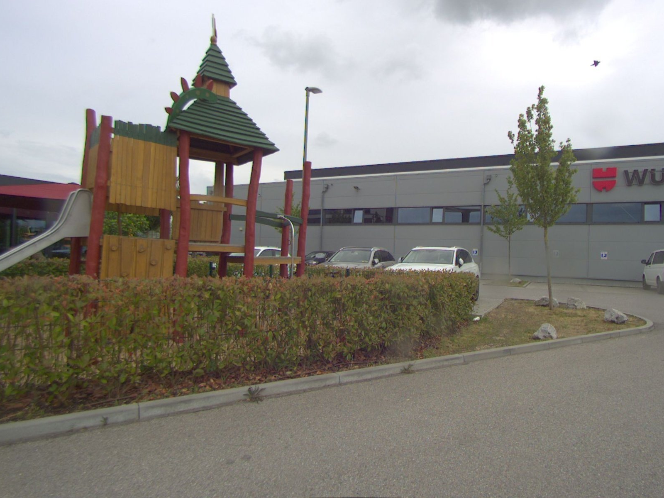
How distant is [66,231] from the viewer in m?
6.62

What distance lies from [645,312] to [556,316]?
346cm

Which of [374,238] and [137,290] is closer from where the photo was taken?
[137,290]

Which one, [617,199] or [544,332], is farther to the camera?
[617,199]

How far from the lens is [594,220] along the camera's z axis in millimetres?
22581

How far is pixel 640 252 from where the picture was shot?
70.6 feet

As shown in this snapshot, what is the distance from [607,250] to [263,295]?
2408 cm

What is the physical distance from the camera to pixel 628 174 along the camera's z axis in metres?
21.8

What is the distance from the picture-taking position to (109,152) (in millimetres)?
6406

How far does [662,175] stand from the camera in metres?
21.1

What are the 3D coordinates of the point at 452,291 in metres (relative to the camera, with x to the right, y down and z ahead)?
(2.30, 0.79, 7.67)

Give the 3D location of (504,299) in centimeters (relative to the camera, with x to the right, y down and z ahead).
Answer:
(554, 156, 1280)

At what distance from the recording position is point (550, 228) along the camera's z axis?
2373cm

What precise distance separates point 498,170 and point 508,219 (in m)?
5.49

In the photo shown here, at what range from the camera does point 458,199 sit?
26462 mm

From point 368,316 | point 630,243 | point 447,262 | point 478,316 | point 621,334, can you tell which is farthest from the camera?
point 630,243

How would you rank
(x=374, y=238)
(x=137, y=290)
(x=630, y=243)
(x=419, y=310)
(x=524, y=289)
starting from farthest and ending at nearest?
(x=374, y=238), (x=630, y=243), (x=524, y=289), (x=419, y=310), (x=137, y=290)

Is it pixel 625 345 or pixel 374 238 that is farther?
pixel 374 238

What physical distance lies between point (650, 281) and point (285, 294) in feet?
62.6

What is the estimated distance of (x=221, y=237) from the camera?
8.60m

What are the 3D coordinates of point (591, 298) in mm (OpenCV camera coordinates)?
(8916, 1633, 13515)

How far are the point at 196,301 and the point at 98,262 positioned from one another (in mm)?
3018

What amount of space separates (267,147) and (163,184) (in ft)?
6.50
